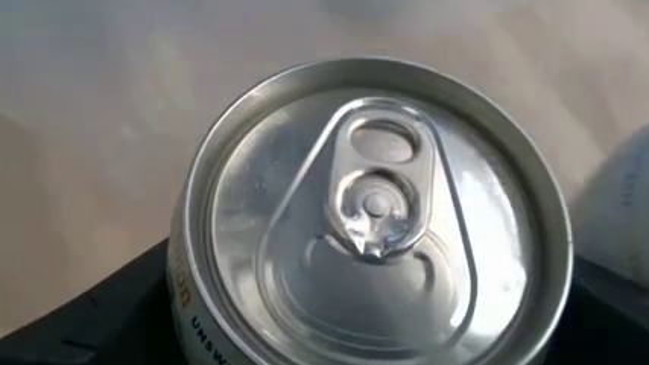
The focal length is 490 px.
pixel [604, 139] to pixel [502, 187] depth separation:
13.0 cm.
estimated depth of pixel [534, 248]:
7.8 cm.
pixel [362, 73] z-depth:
8.9 cm.
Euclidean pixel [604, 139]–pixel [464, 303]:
17.5 cm.
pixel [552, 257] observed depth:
7.6 cm.
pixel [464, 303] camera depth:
7.2 cm.
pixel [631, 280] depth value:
8.0 cm.
